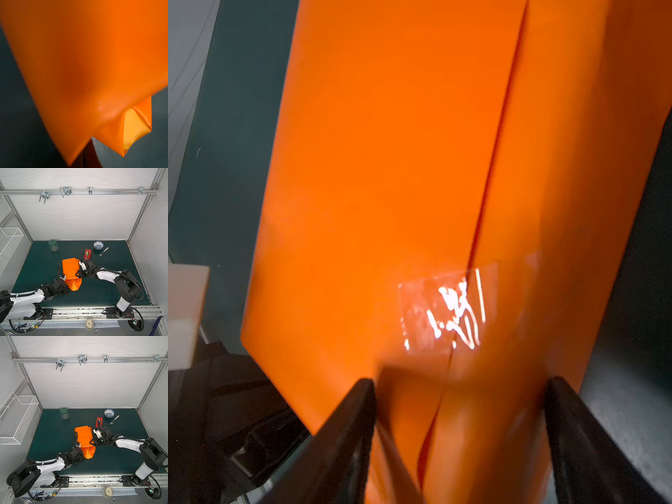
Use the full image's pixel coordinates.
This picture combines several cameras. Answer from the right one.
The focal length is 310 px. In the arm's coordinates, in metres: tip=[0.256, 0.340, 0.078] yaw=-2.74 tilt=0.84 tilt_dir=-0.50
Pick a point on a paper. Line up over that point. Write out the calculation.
Paper: at (410, 144)
Going straight down, the gripper lands at: (452, 394)
Offset right in the image ≈ 0.000 m
Offset up in the image ≈ 0.069 m
Image right, in the arm's axes = (cos(yaw), sin(yaw)) = (cos(-2.74), sin(-2.74)) = (-0.920, -0.391)
Image up, in the arm's axes = (-sin(yaw), cos(yaw)) = (0.391, -0.920)
Move = offset right * image right + offset up * image up = 0.000 * (-0.920, -0.391) + 0.069 * (0.391, -0.920) = (0.027, -0.063) m
New position = tip + move = (0.256, 0.340) + (0.027, -0.063) = (0.283, 0.277) m
Length of the move = sqrt(0.027^2 + (-0.063)^2) = 0.069 m
Already lined up (within 0.02 m)? 0.069 >= 0.02, so no
